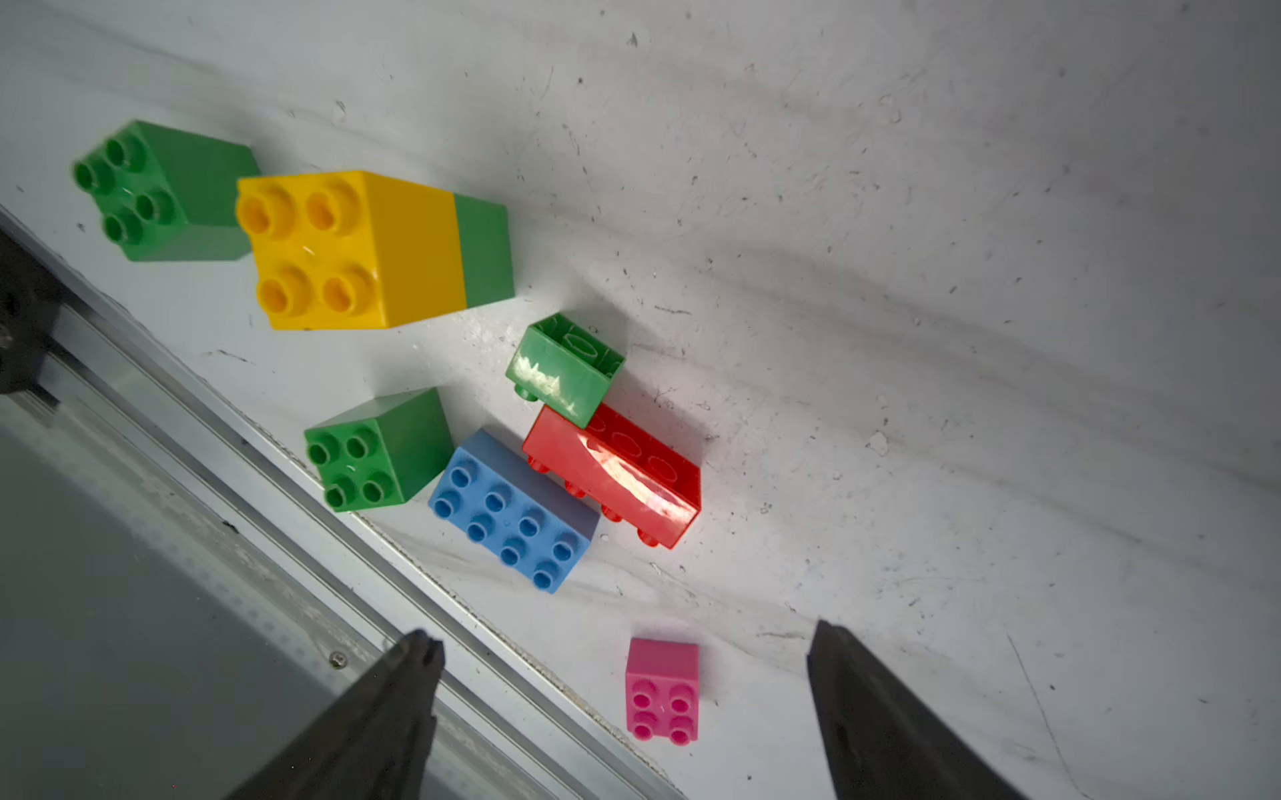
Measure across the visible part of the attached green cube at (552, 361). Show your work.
Real span ≈ 3.1 cm
Edge pixels: (520, 343), (607, 391)
Span in the image = √((607 − 520)² + (391 − 343)²) = 99 px
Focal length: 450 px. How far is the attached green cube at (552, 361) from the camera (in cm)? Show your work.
Depth = focal length × real span / span in the image = 450 × 3.1 / 99 = 14.1 cm
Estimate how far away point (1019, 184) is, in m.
0.14
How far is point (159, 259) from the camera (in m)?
0.16
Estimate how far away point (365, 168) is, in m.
0.17
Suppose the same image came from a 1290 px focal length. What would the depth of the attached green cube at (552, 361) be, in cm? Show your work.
Depth = focal length × real span / span in the image = 1290 × 3.1 / 99 = 40.4 cm
